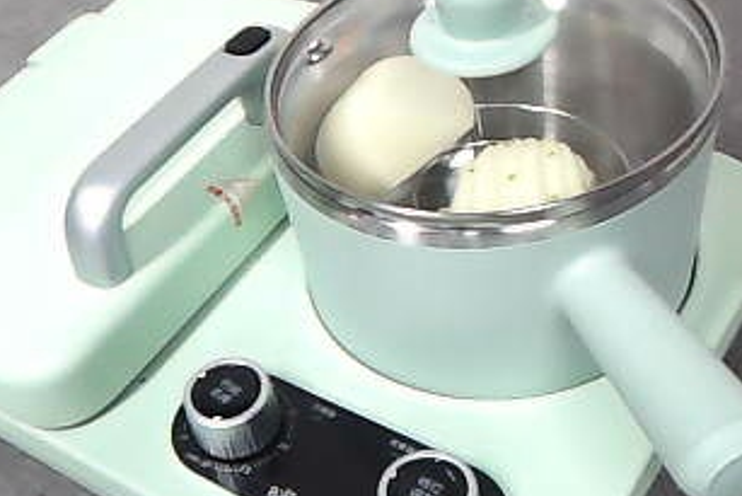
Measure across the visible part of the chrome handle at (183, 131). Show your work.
Physical size ≈ 13.1 cm
Opposite edges: (73, 261), (272, 28)
Size in the image = sqrt((272 - 73)^2 + (261 - 28)^2) = 306 px
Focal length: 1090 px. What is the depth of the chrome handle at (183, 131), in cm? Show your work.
Distance from the camera = focal length * physical size / size in the image = 1090 * 13.1 / 306 = 46.7 cm
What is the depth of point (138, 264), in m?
0.427
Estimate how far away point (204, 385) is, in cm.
40.1
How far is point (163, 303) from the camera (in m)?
0.432
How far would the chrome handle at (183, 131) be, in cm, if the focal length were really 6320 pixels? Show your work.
Distance from the camera = focal length * physical size / size in the image = 6320 * 13.1 / 306 = 270.6 cm
